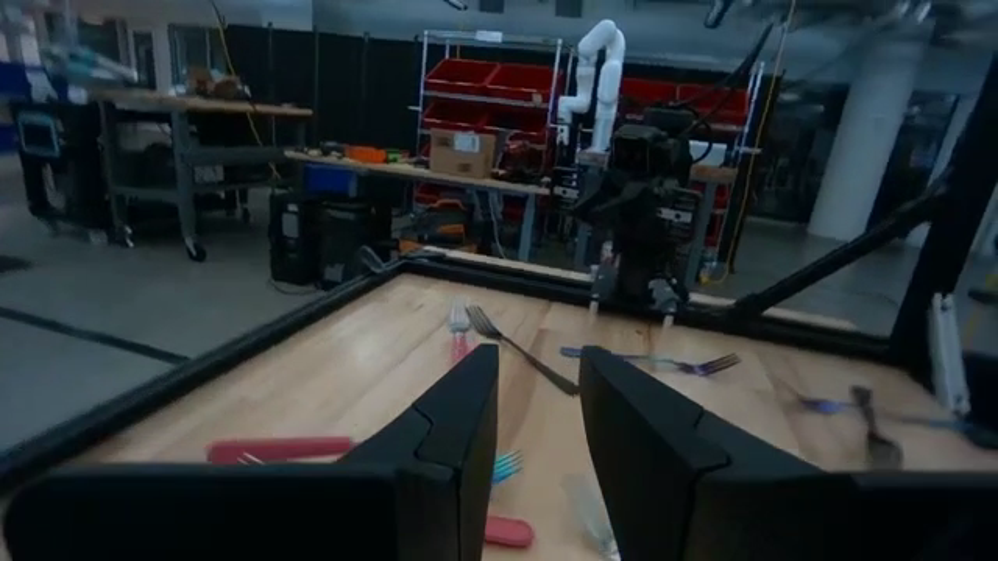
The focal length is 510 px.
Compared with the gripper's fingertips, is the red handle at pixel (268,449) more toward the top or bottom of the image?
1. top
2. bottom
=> 2
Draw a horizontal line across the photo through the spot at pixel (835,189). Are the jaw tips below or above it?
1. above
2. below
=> 2
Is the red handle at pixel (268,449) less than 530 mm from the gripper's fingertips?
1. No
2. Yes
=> 2
